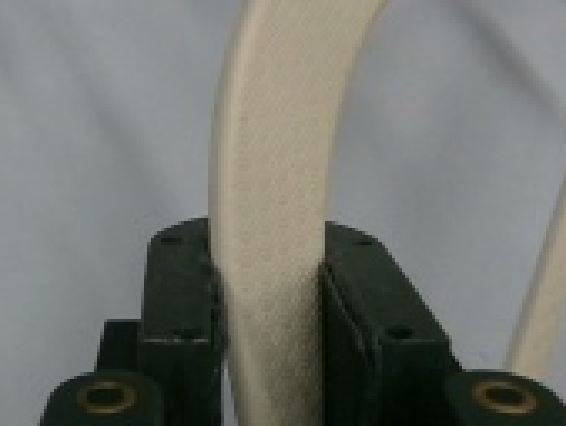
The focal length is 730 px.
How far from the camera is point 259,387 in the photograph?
8.3cm

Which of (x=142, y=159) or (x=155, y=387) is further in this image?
(x=142, y=159)

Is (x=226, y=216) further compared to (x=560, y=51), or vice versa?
(x=560, y=51)

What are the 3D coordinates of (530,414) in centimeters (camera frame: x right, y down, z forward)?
(2.2, 1.8, 6.7)

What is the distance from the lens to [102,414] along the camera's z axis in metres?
0.063

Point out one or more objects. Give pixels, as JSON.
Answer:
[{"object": "hanger", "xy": [276, 152]}]

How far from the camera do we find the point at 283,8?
0.286 feet

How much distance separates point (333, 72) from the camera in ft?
0.301

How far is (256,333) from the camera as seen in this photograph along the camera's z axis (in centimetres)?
8.4

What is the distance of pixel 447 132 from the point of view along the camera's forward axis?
17.6 cm

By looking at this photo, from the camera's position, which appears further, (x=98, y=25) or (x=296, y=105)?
(x=98, y=25)

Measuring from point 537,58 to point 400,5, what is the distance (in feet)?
0.122

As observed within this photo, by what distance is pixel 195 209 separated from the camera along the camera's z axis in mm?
150

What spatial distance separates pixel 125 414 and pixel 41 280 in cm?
7.8

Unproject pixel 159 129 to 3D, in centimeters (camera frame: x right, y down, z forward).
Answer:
(-2.7, -1.8, 15.7)

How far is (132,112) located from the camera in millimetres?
157

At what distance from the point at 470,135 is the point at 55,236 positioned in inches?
3.86
